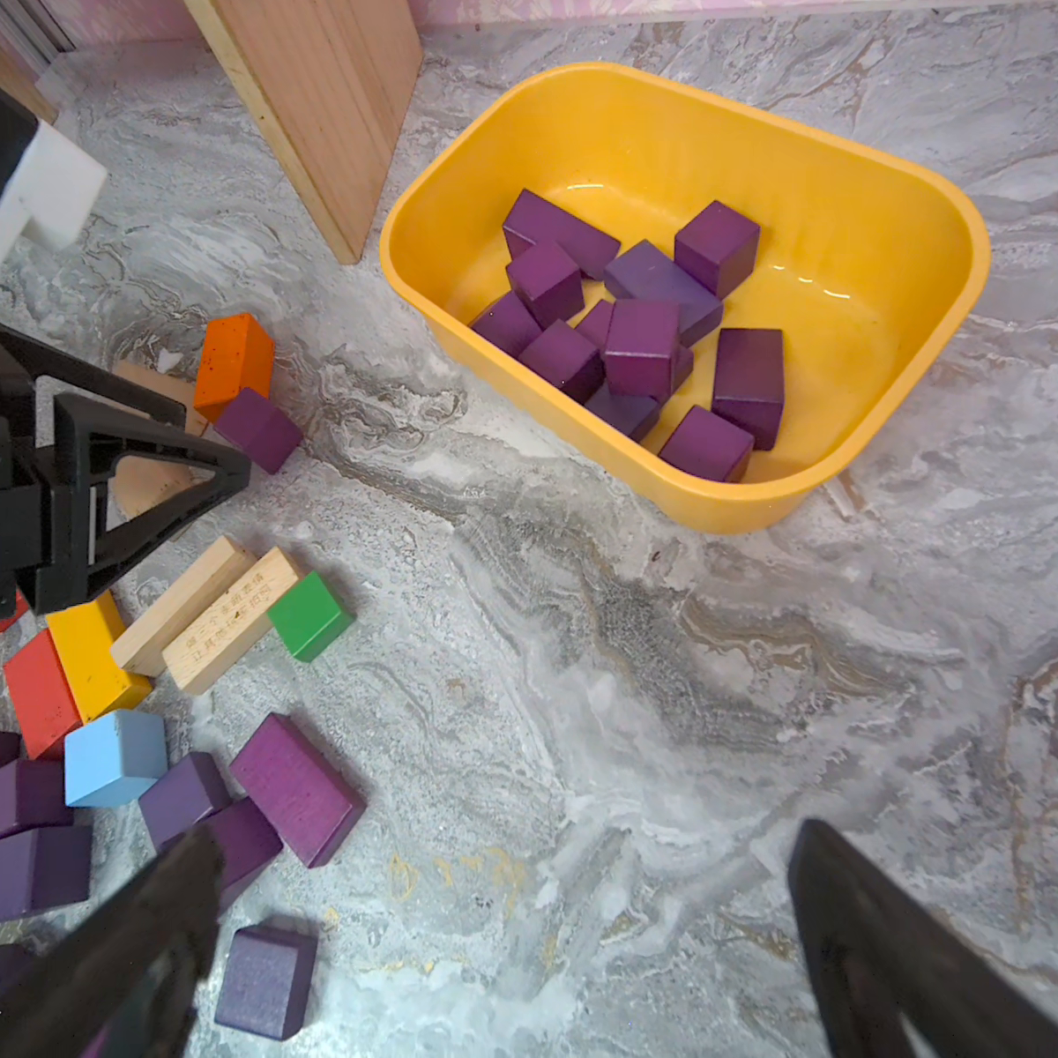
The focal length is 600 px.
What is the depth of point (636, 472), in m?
0.247
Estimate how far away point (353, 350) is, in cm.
36.7
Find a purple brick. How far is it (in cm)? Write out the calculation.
Pixel: (310, 802)
Endpoints: (249, 740), (341, 840)
Size in the image = √((341 − 249)² + (840 − 740)²) = 136 px
Physical size ≈ 6.1 cm
Depth = focal length × physical size / size in the image = 600 × 6.1 / 136 = 26.9 cm
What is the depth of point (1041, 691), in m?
0.219
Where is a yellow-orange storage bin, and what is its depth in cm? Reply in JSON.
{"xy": [868, 277], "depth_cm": 27.8}
